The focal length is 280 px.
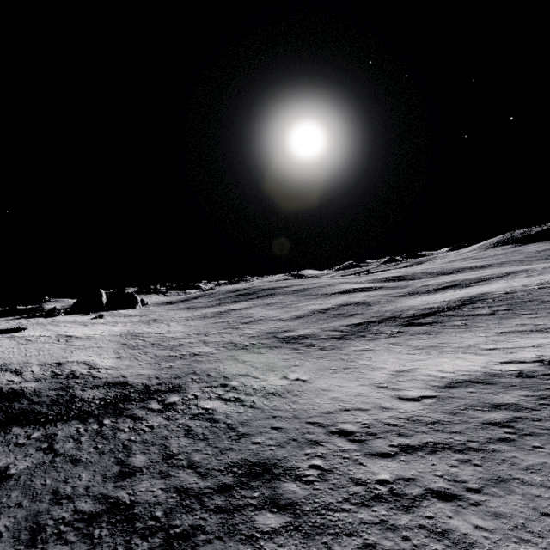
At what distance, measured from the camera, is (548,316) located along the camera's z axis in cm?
2372

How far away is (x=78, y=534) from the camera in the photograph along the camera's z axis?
33.2 ft

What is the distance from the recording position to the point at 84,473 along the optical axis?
1336 cm

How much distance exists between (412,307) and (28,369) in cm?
4524

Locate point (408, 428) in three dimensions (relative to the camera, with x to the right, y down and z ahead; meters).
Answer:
(6.14, 7.05, 12.64)

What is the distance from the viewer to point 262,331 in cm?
3809

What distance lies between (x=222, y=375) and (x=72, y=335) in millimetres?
33895

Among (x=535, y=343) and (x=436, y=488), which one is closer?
(x=436, y=488)

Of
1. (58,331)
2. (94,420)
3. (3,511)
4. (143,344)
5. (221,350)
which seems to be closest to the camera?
(3,511)

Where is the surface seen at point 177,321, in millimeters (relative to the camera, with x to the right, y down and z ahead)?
(-20860, 10017, 58812)

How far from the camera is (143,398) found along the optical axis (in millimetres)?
20859

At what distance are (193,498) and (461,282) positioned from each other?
185 feet

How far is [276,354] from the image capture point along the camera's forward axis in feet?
89.7

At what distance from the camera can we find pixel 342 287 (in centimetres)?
7788

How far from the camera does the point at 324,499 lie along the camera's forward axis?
378 inches

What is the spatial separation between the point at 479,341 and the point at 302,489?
775 inches

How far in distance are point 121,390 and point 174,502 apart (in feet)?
48.5

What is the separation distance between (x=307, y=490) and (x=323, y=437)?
123 inches

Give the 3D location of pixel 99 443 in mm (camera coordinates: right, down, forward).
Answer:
(-10100, 9656, 15805)

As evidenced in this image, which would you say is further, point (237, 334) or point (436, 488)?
point (237, 334)

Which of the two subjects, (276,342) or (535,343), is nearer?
(535,343)

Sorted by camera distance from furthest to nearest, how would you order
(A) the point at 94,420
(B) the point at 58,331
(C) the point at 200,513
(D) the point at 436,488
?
1. (B) the point at 58,331
2. (A) the point at 94,420
3. (C) the point at 200,513
4. (D) the point at 436,488

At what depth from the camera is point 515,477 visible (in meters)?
9.09
